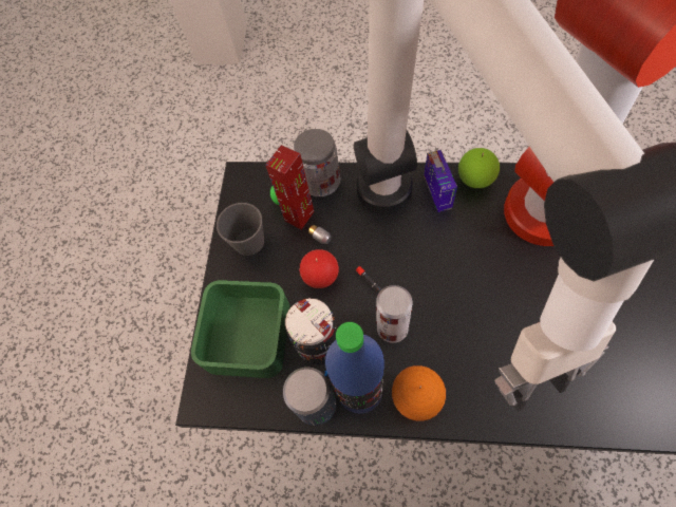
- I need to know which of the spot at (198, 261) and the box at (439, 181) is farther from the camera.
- The spot at (198, 261)
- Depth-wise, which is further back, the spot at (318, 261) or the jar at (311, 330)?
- The spot at (318, 261)
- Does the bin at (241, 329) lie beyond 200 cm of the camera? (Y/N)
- N
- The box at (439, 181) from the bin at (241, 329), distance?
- 43.7 cm
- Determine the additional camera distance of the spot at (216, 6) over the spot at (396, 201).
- 100.1 cm
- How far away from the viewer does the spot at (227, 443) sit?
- 149.2 cm
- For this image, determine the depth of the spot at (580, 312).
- 42.4 cm
